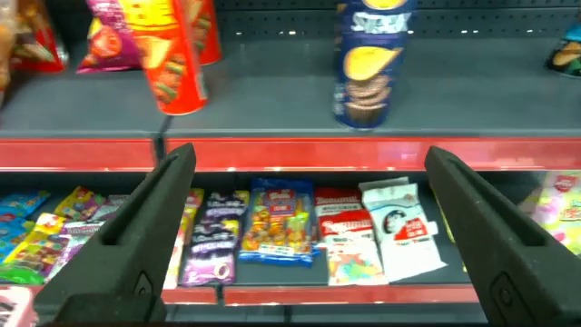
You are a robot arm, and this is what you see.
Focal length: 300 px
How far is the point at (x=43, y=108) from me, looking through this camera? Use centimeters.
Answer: 39.8
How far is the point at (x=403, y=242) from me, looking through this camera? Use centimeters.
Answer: 66.8
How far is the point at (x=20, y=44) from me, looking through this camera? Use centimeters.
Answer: 44.9
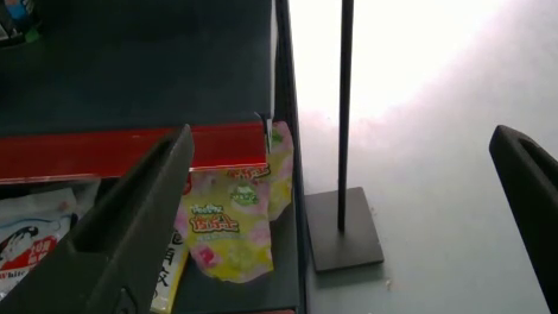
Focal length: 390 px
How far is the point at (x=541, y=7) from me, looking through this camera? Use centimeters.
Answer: 191.9
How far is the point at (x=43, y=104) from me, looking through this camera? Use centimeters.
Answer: 35.5
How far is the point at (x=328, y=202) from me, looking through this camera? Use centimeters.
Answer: 128.6
